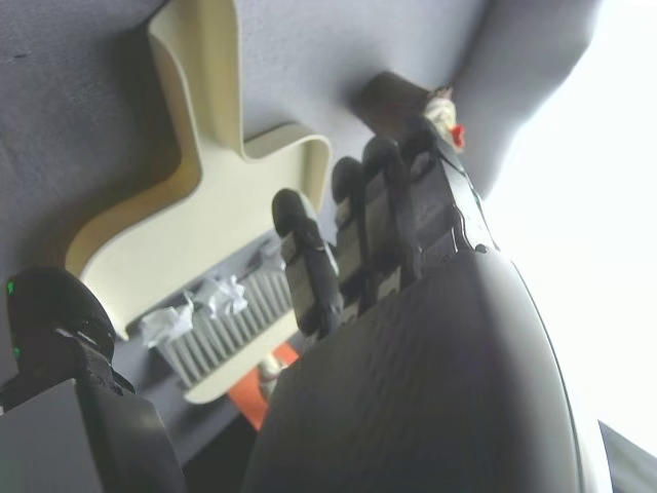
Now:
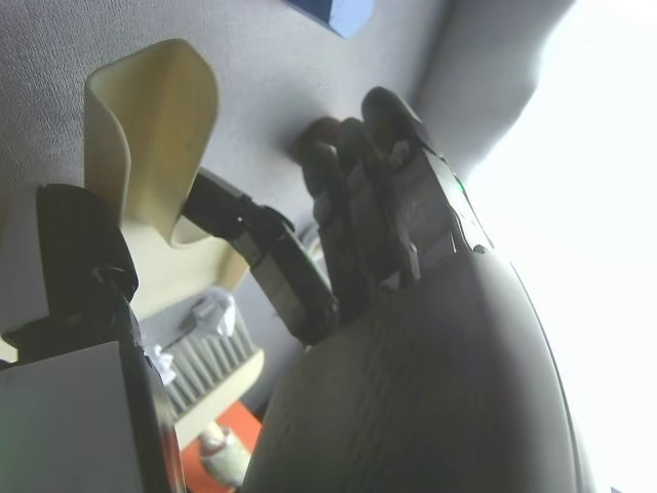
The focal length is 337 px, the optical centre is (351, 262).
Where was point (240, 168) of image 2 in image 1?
[312, 117]
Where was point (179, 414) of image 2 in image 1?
[244, 342]
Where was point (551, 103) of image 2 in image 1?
[602, 62]
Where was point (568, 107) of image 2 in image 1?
[619, 66]
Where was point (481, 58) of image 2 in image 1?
[535, 16]
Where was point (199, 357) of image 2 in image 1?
[262, 294]
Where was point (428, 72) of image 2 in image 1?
[480, 31]
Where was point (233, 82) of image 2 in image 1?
[317, 35]
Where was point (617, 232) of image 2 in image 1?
out of view
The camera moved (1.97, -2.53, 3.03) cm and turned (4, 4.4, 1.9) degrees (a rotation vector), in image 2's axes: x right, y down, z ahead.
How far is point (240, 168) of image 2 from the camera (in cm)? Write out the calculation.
Same point in image 1: (312, 117)
Lens distortion: small
With the camera's turn undone = (312, 117) rotated by (-4, -4.4, -1.9) degrees = (283, 144)
Disparity in x = 283 - 240 = 43 px
Pixels from centre = 283 - 351 = -68 px
Depth = (focal length × move right - pixels from centre × move ahead) / disparity = (337 × 1.97 - (-68) × 3.03) / 43 = (663.89 - (-206.04)) / 43 = 869.93 / 43 = 20.2 cm
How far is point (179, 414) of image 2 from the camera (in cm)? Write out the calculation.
Same point in image 1: (244, 342)
Lens distortion: small
With the camera's turn undone = (244, 342) rotated by (-4, -4.4, -1.9) degrees = (216, 374)
Disparity in y = 374 - 414 = -40 px
Pixels from centre = 374 - 262 = 112 px
Depth = (focal length × move down - pixels from centre × move ahead) / disparity = (337 × (-2.53) - 112 × 3.03) / (-40) = (-852.61 - 339.36) / (-40) = -1191.97 / (-40) = 29.8 cm
